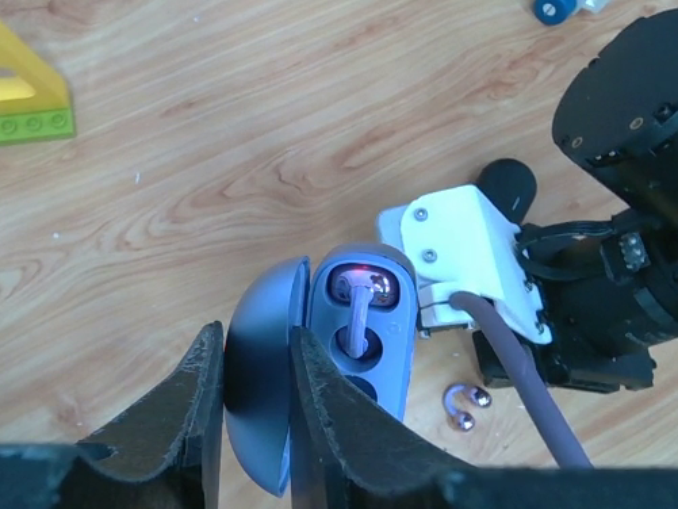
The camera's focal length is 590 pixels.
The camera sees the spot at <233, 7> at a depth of 42.0 cm.
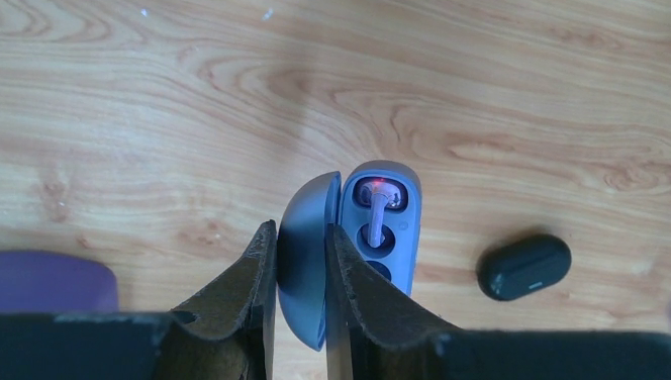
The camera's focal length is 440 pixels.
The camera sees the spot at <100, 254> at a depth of 25.9 cm.
